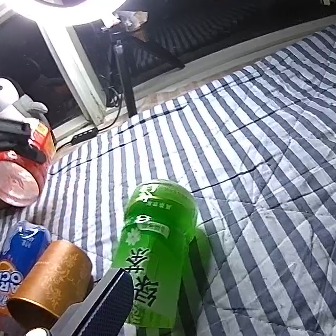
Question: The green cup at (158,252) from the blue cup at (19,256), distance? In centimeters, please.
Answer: Close to 18.3 cm.

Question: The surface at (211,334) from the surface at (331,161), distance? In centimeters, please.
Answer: Close to 20.3 cm.

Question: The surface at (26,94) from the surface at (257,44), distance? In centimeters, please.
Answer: Close to 54.2 cm.

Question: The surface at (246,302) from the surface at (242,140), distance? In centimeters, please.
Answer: Close to 21.8 cm.

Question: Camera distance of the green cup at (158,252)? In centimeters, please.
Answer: 23.7 cm, roughly.

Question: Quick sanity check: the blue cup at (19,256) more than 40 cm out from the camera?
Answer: No.

